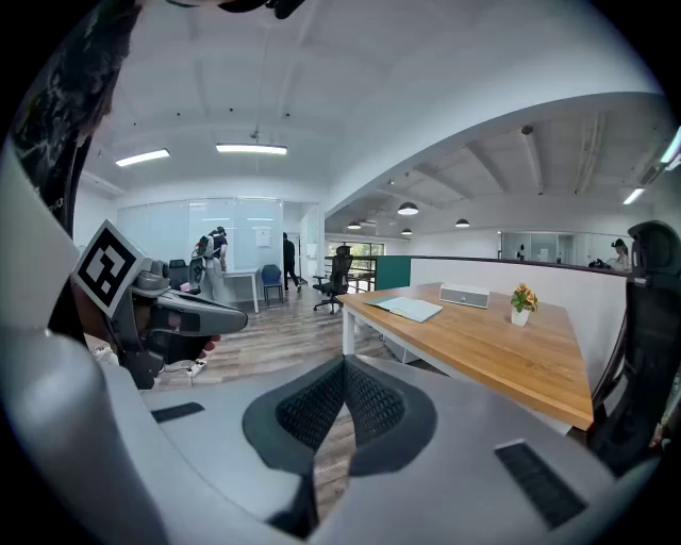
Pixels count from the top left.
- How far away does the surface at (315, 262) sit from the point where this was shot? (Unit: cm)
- About 431.4 centimetres from the camera.
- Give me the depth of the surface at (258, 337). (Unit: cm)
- Approximately 186.3 centimetres.
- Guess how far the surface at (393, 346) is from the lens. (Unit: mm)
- Close to 1572 millimetres.
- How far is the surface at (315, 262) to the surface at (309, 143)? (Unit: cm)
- 293.2 centimetres
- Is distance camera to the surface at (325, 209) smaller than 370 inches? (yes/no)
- Yes
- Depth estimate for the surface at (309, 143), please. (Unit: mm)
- 2949 millimetres or so.
